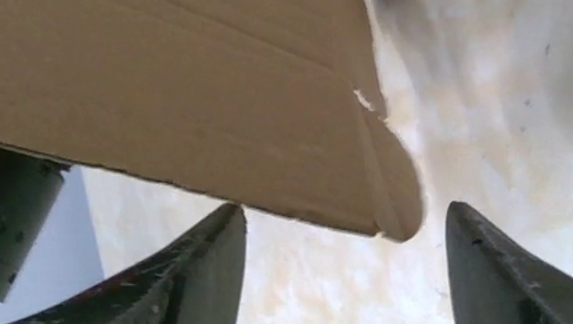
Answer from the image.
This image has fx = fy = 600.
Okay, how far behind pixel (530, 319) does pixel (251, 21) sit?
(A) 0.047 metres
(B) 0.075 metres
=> (B)
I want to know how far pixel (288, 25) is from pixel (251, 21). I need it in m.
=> 0.012 metres
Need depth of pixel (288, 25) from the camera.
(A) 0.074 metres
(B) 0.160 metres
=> (B)
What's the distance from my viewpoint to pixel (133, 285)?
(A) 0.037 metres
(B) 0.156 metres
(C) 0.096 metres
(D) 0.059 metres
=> (C)
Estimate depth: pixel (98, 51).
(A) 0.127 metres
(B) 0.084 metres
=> (A)
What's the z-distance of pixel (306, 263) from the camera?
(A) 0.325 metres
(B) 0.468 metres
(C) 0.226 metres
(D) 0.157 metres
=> (A)
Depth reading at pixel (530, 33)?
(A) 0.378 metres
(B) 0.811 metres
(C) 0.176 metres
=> (C)
